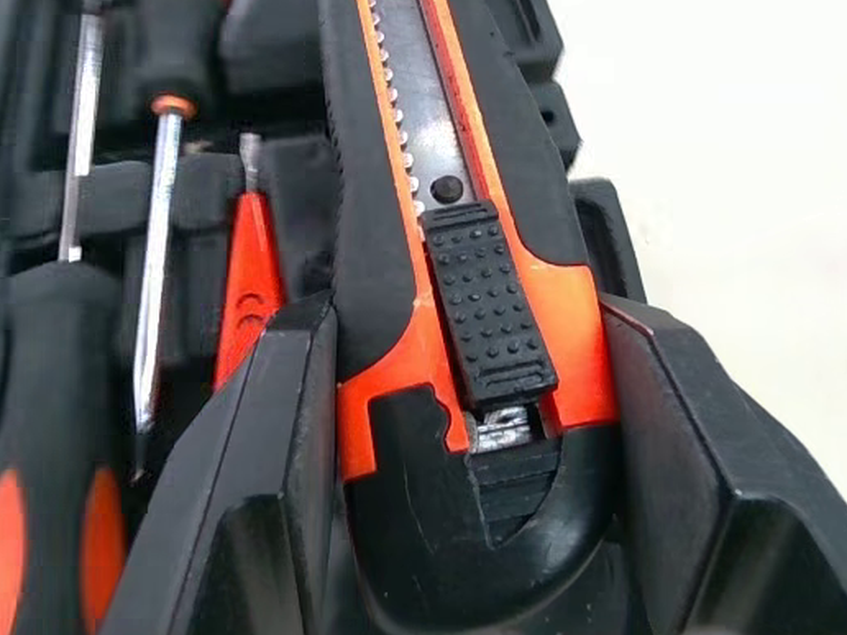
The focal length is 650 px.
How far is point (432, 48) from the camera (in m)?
0.11
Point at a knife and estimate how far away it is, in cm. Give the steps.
Position in the image: (453, 260)
Edge pixels: (335, 265), (586, 251)
Size in pixels = √((586 - 335)² + (265 - 251)²) = 251 px
Actual size ≈ 3.5 cm
Distance = focal length · actual size / size in pixels = 650 · 3.5 / 251 = 9.1 cm
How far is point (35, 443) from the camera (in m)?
0.12
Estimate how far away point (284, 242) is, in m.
0.14
